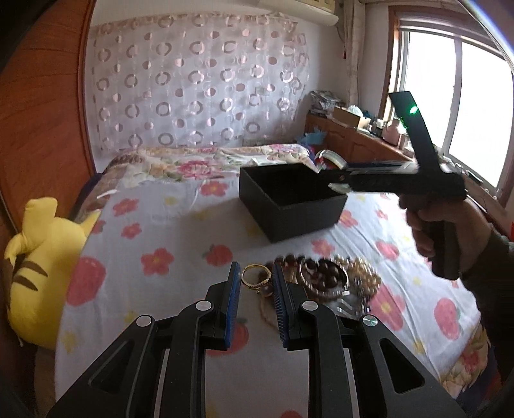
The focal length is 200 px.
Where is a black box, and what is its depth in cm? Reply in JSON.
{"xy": [286, 198], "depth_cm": 35.4}
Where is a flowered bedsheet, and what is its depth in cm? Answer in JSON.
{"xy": [161, 241], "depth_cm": 24.5}
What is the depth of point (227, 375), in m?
0.129
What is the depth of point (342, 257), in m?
0.253
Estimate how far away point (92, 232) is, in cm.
23.6
